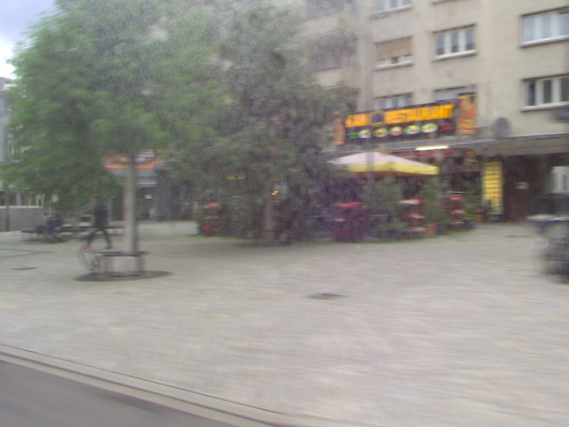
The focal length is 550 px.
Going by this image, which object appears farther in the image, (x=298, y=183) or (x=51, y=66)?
(x=298, y=183)

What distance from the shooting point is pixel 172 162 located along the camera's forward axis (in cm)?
1538

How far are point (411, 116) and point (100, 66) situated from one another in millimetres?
17154

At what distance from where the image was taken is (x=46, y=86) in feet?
36.4

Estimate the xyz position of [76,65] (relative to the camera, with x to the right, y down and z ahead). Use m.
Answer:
(-3.94, -2.73, 10.87)

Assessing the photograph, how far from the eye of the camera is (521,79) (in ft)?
77.8

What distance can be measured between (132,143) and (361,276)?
5.31 m

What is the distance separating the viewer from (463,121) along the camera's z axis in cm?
2344

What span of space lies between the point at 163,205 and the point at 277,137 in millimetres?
22625

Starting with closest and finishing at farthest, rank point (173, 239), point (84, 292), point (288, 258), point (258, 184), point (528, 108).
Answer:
point (84, 292)
point (288, 258)
point (258, 184)
point (173, 239)
point (528, 108)

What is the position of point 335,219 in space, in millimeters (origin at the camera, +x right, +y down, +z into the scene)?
(1722, 199, 17945)

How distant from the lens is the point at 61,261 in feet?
52.2

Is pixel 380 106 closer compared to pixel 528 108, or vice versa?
pixel 528 108

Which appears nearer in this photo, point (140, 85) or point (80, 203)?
point (140, 85)

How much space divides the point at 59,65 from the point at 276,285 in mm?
5642

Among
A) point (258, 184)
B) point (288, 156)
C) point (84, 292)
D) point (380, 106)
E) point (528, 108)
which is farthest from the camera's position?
point (380, 106)

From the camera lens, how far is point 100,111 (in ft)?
34.8

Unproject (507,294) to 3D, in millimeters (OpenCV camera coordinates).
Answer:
(3478, 1212, 8274)

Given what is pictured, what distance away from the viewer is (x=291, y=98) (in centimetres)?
1611

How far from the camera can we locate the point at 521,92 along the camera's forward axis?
23.7 metres

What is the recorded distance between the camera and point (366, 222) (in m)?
19.6

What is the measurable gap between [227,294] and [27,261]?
359 inches

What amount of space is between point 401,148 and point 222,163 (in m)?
14.5
